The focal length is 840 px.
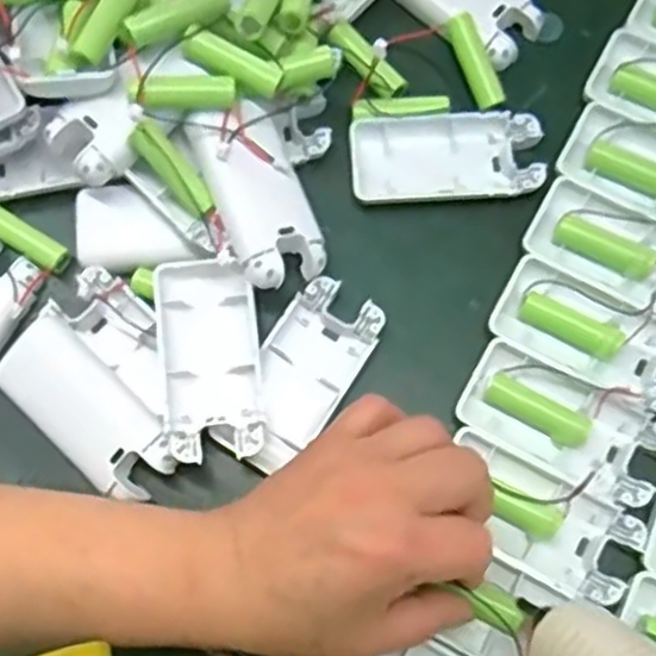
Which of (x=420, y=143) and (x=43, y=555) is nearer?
(x=43, y=555)

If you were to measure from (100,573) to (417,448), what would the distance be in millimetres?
133

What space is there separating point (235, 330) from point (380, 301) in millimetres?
78

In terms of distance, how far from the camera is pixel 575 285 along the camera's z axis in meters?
0.408

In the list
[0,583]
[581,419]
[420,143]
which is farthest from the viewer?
[420,143]

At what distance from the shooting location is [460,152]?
1.444ft

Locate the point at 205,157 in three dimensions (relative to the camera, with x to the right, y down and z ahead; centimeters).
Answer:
(-5.7, -7.9, 39.5)

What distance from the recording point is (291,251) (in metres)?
0.400

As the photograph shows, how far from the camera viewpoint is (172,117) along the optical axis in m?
0.404

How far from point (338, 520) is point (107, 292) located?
0.556ft

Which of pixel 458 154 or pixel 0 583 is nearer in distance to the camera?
pixel 0 583

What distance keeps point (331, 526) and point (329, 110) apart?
224 millimetres

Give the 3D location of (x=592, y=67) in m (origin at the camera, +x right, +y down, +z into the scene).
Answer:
(0.135, -0.133, 0.442)

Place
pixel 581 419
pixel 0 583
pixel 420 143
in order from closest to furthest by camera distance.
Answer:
pixel 0 583, pixel 581 419, pixel 420 143

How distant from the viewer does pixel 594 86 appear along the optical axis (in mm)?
441

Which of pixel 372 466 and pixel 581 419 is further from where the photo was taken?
pixel 581 419

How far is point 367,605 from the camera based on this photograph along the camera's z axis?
31.5 centimetres

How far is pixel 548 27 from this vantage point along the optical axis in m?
0.461

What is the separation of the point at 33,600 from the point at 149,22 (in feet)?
0.836

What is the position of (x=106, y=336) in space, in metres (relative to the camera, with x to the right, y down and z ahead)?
(-0.110, 0.004, 0.413)

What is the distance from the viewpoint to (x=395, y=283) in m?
0.427

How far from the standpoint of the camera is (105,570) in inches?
12.37
